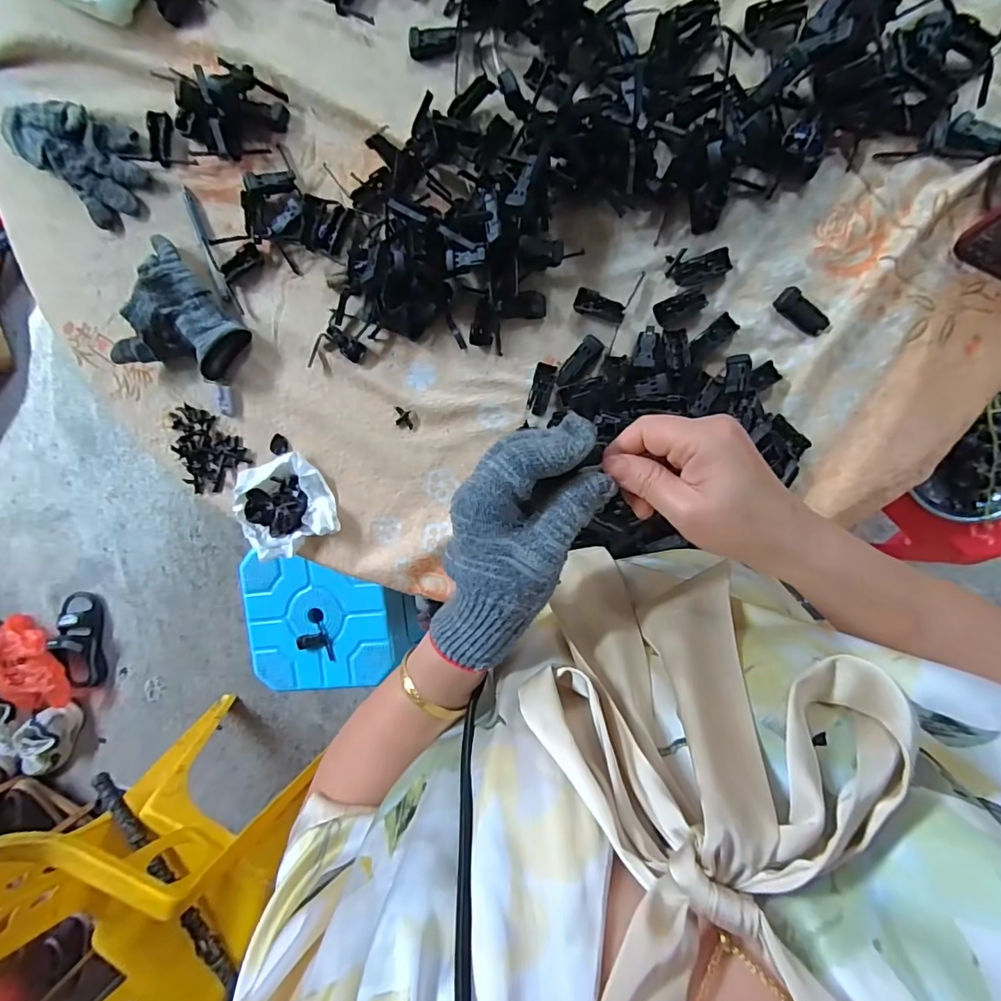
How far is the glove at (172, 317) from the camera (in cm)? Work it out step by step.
Endpoints: (169, 239), (115, 364)
Physical size ≈ 13.7 cm
Size in the image = √((169 − 115)² + (364 − 239)²) = 136 px
Focal length ≈ 510 px
Depth = focal length × physical size ÷ size in the image = 510 × 13.7 ÷ 136 = 51.4 cm
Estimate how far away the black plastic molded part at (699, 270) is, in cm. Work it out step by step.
Endpoints: (666, 276), (731, 260)
Physical size ≈ 6.0 cm
Size in the image = √((731 − 666)² + (276 − 260)²) = 67 px
Depth = focal length × physical size ÷ size in the image = 510 × 6.0 ÷ 67 = 45.7 cm
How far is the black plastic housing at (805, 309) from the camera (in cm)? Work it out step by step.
Endpoints: (780, 293), (821, 334)
Physical size ≈ 5.2 cm
Size in the image = √((821 − 780)² + (334 − 293)²) = 58 px
Depth = focal length × physical size ÷ size in the image = 510 × 5.2 ÷ 58 = 45.7 cm
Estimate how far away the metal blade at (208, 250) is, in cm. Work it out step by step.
Endpoints: (188, 188), (235, 311)
Physical size ≈ 13.5 cm
Size in the image = √((235 − 188)² + (311 − 188)²) = 132 px
Depth = focal length × physical size ÷ size in the image = 510 × 13.5 ÷ 132 = 52.2 cm
